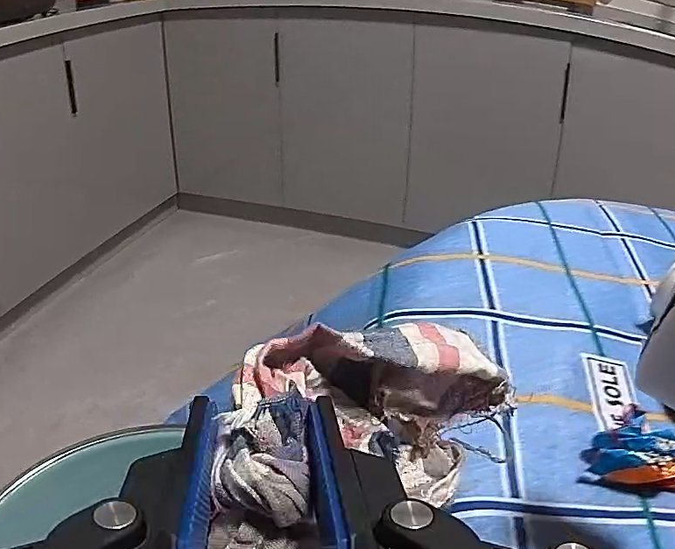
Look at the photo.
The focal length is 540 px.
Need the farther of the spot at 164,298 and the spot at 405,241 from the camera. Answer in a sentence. The spot at 405,241 sits farther back.
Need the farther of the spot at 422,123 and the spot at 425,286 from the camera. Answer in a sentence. The spot at 422,123 sits farther back.
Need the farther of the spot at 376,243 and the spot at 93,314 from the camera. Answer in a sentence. The spot at 376,243 sits farther back.
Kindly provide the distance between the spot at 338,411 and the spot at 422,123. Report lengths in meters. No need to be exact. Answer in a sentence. My estimate is 1.4 m.
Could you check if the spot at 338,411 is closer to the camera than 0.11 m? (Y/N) N
